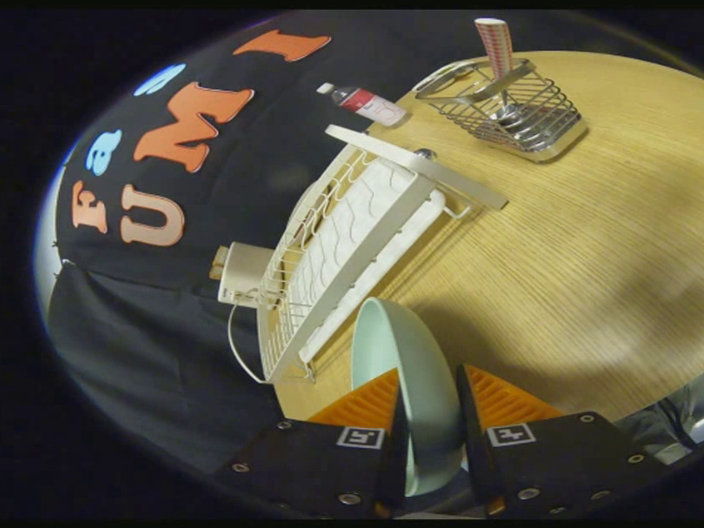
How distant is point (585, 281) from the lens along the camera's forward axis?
11.8cm

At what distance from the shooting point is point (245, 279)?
634mm

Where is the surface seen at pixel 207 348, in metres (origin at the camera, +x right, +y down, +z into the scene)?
(-0.626, 0.378, 0.975)

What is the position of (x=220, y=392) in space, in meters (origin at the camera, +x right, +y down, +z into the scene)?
(-0.580, 0.570, 0.906)

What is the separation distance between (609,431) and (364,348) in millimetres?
205

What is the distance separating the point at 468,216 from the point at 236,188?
73.9 centimetres

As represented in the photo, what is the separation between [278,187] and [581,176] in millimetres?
774

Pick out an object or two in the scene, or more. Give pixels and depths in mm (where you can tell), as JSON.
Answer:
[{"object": "white dish rack", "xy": [347, 248]}, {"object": "wooden table", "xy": [631, 240], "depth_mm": 94}, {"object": "wire basket", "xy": [539, 127]}, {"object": "spoon", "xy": [496, 45]}, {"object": "pale green plate", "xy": [401, 365], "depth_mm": 104}]

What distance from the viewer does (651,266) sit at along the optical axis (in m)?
0.080

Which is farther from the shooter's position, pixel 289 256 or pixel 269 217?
pixel 269 217

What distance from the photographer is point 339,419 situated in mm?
89

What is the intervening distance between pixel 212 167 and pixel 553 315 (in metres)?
0.856

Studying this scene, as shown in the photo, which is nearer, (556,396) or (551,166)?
(556,396)

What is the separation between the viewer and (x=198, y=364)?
923 millimetres

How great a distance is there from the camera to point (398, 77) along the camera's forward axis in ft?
1.790

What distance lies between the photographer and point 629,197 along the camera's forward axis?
3.81 inches

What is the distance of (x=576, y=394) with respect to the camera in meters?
0.099
